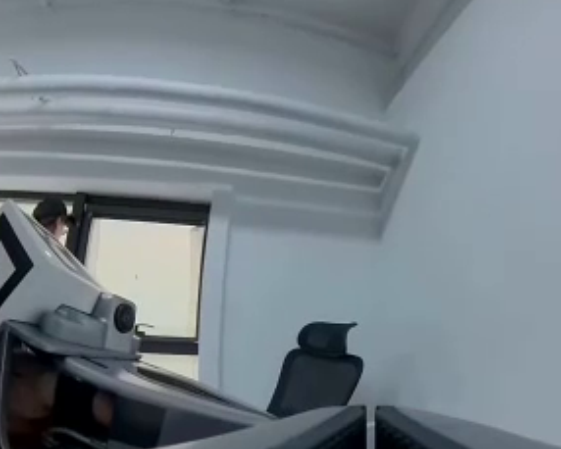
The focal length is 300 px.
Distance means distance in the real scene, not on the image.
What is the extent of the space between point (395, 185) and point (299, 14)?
5.193 ft

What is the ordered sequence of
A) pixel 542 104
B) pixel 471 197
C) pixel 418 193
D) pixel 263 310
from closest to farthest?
pixel 542 104, pixel 471 197, pixel 418 193, pixel 263 310

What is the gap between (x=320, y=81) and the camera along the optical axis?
1.977m

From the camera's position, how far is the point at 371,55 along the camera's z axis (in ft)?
6.944

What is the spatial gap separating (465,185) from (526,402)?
32.83 inches

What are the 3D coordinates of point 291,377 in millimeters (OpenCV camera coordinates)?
(22, 716, 1314)

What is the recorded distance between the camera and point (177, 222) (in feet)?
6.383

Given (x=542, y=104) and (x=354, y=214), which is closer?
(x=542, y=104)

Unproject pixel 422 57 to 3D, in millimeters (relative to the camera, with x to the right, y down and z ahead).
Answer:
(786, -1036, 1540)

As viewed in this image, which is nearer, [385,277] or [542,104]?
[542,104]

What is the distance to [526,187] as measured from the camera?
707mm

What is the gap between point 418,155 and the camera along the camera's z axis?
4.711ft

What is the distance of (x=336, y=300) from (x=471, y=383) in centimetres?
92.6

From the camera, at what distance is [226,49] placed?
197.1 centimetres

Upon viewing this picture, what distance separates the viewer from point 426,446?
5.9 centimetres

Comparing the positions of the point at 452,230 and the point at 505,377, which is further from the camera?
the point at 452,230

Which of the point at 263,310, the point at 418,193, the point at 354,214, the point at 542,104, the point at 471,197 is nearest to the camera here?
the point at 542,104

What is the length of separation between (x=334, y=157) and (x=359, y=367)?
1.170 metres

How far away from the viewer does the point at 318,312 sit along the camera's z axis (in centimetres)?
164.0

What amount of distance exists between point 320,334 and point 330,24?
226.2cm

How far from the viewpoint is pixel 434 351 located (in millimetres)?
1074

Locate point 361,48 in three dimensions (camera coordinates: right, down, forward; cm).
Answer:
(56.0, -140.8, 213.2)

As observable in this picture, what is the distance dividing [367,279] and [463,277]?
786 mm
